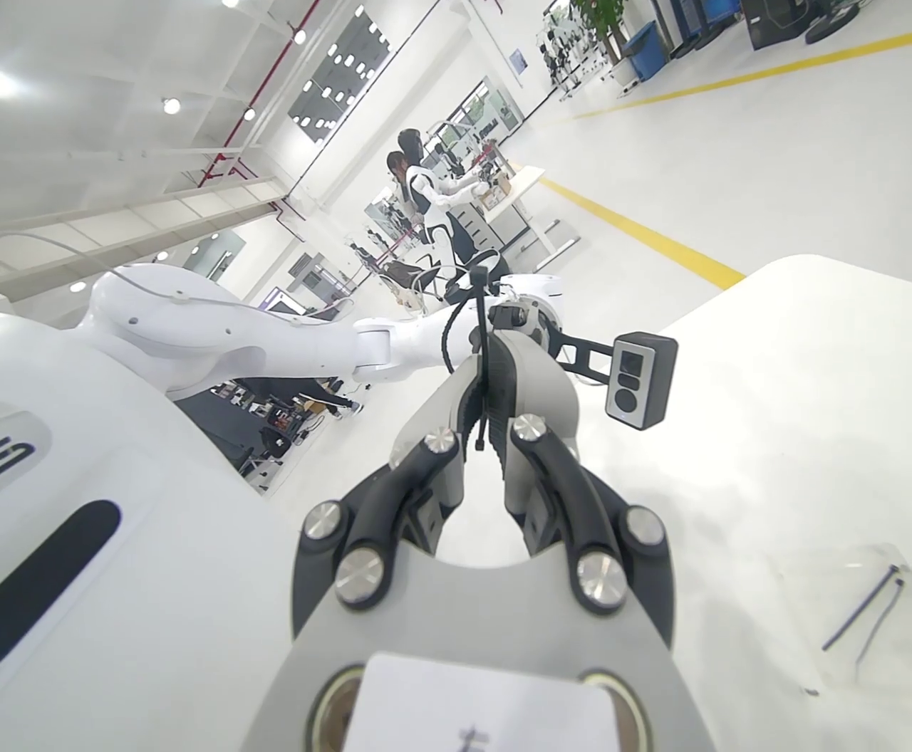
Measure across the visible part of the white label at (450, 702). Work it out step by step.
Actual size ≈ 3.6 cm
Endpoints: (356, 702), (611, 702)
Size in the image = 611 - 356 = 255 px
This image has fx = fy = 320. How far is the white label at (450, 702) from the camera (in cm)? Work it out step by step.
Depth = focal length * actual size / size in the image = 320 * 3.6 / 255 = 4.5 cm
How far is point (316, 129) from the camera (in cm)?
565.8
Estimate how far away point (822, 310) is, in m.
0.463
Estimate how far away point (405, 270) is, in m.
3.576
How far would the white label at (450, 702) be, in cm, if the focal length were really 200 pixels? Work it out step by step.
Depth = focal length * actual size / size in the image = 200 * 3.6 / 255 = 2.8 cm
